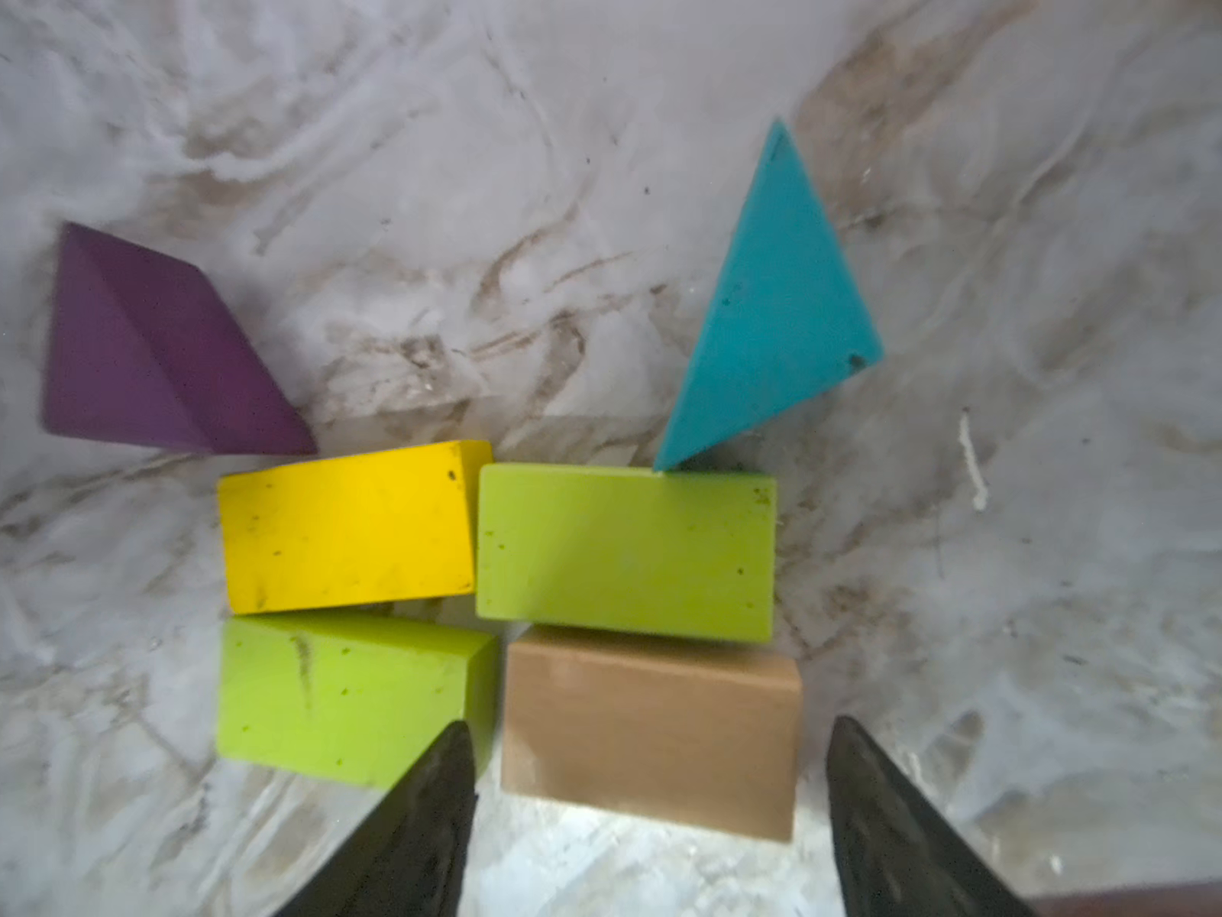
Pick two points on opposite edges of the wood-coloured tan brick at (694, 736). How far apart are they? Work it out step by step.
Physical size ≈ 5.6 cm
Opposite edges: (502, 718), (800, 747)
Size in the image = √((800 - 502)² + (747 - 718)²) = 299 px
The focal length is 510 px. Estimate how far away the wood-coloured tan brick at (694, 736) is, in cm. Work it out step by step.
Distance = focal length · physical size / size in the image = 510 · 5.6 / 299 = 9.6 cm
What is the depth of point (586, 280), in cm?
11.7
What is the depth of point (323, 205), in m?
0.127
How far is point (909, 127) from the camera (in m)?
0.106
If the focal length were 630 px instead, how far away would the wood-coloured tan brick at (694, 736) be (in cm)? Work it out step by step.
Distance = focal length · physical size / size in the image = 630 · 5.6 / 299 = 11.8 cm
